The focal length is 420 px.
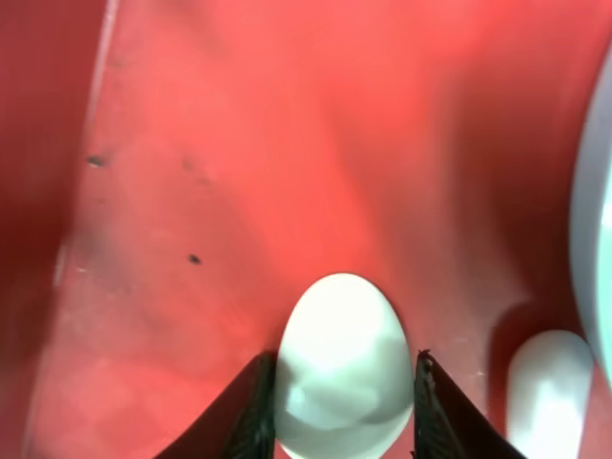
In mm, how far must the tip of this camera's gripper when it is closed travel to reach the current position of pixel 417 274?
29

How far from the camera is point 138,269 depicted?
0.296ft

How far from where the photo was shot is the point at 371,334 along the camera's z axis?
9.0 cm

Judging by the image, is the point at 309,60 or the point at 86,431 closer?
the point at 309,60

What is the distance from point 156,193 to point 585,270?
0.099 meters

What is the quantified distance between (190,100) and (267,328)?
0.169 feet

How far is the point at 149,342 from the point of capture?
0.314 feet

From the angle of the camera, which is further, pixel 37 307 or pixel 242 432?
pixel 37 307

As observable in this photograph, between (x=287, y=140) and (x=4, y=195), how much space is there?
51 mm

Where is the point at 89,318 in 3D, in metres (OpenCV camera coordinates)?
(-0.046, 0.019, 0.093)

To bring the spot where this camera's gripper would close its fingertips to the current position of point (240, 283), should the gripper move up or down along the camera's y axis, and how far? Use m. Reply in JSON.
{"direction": "up", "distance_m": 0.022}

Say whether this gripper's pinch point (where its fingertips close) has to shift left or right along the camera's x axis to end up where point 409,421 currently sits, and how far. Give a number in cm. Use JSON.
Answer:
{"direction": "right", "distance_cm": 1.8}

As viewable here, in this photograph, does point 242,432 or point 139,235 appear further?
point 139,235

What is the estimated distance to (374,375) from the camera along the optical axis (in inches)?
3.56

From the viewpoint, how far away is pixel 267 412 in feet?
0.277

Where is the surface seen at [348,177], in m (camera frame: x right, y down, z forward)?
(0.009, -0.011, 0.087)

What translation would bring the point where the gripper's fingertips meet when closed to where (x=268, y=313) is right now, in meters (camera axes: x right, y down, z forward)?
(-0.017, -0.015, 0.001)

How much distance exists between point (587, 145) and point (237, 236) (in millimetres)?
79

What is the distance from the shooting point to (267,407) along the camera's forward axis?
0.277 feet

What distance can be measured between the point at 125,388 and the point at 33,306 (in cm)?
2.7

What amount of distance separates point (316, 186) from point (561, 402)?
0.082m

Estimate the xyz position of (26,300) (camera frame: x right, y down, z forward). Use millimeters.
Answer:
(-56, 14, 88)

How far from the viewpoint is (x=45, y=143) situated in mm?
78

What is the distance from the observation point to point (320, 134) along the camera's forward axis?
0.084m

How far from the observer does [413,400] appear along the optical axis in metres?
0.091
